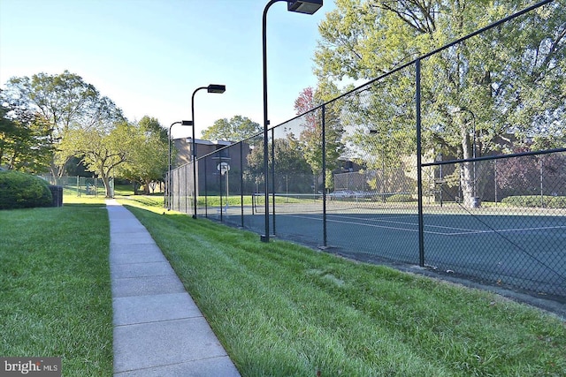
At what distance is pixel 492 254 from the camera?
5969 millimetres

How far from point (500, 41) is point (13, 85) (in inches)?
1791

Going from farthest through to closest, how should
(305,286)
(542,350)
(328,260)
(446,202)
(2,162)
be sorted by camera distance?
(2,162) > (446,202) > (328,260) > (305,286) > (542,350)

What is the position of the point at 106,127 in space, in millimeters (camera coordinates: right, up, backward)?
(-18040, 6239, -37562)

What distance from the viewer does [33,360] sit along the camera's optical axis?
2.30 m

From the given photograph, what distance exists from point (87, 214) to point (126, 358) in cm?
1112

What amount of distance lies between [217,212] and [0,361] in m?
11.8

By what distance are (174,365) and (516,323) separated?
2.56 metres

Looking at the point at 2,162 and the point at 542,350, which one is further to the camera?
the point at 2,162

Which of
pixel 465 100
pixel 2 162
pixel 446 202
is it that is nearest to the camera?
pixel 446 202

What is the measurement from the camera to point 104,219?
36.3 feet

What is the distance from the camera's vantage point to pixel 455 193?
934 centimetres

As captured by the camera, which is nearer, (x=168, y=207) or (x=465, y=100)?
(x=465, y=100)

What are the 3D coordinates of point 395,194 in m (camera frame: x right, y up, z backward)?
(1.91, -0.11, -6.24)

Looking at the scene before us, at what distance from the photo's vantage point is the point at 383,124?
29.3ft

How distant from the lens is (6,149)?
18516 millimetres

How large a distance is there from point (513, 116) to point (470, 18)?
983cm

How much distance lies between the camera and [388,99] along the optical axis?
11383 millimetres

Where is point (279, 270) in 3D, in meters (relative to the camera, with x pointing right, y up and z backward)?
(-0.05, -1.06, -4.73)

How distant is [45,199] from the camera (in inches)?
588

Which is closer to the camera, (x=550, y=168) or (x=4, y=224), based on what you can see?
(x=550, y=168)

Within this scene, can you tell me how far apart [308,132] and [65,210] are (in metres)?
9.30

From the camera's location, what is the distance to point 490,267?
4969 millimetres
